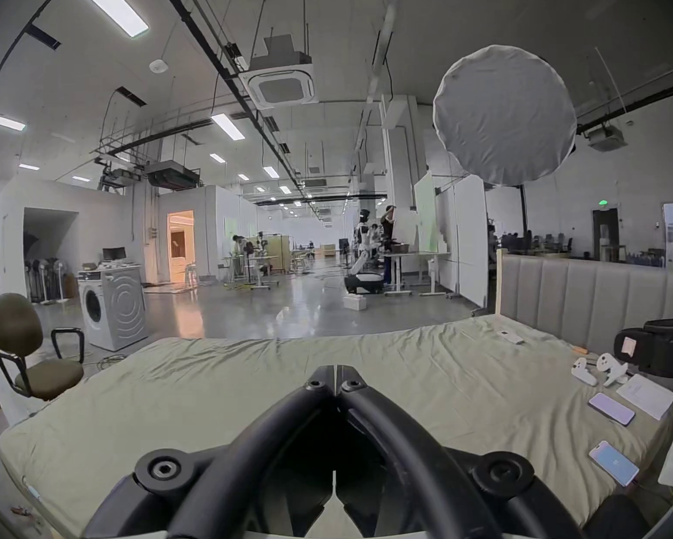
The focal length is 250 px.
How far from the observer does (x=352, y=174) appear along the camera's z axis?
313.01 inches

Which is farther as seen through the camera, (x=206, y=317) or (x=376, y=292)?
(x=376, y=292)

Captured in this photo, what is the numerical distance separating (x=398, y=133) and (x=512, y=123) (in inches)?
229.46

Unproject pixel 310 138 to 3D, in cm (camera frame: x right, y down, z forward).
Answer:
(-89.3, -451.2, 768.0)

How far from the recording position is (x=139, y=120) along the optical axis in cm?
477.3

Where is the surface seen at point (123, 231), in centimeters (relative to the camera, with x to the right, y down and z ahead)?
(-650.6, -110.0, 564.6)

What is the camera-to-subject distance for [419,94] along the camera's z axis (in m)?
5.478

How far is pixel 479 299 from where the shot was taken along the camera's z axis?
9.437ft

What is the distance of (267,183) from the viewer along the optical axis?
7726mm

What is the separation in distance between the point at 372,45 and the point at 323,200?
477.5 cm

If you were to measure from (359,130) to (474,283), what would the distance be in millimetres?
6079

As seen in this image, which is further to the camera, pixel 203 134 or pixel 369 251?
pixel 203 134

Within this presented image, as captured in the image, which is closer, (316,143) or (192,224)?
(192,224)

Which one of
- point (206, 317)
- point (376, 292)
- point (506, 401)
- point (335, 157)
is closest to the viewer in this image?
point (506, 401)

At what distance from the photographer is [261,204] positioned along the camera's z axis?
749.9 cm

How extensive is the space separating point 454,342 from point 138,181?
862.4 cm

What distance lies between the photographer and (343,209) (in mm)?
7860

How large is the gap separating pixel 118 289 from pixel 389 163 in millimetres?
6351

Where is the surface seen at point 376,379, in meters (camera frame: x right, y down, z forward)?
(0.135, 0.372, 0.779)

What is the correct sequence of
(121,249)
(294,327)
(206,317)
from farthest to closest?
1. (121,249)
2. (206,317)
3. (294,327)

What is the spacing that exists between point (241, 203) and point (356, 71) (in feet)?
17.598

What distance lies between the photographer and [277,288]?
18.629ft

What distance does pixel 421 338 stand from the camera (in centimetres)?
110.5
